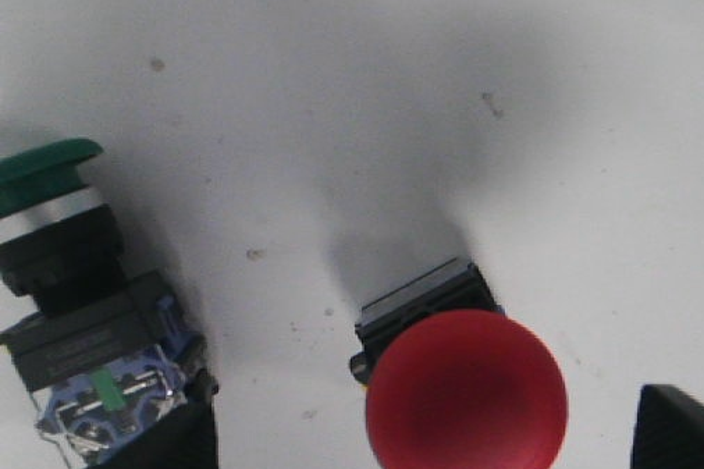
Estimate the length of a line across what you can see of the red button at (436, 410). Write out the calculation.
Real span ~ 3.8 cm
Edge pixels: (366, 410), (566, 410)
Span in pixels = 566 - 366 = 200 px
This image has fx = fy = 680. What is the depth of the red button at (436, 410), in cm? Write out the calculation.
Distance from the camera = focal length * real span / span in pixels = 680 * 3.8 / 200 = 12.9 cm
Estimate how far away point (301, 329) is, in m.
0.21
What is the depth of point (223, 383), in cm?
20.8
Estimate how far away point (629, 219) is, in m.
0.21
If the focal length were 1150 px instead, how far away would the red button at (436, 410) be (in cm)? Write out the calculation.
Distance from the camera = focal length * real span / span in pixels = 1150 * 3.8 / 200 = 21.9 cm
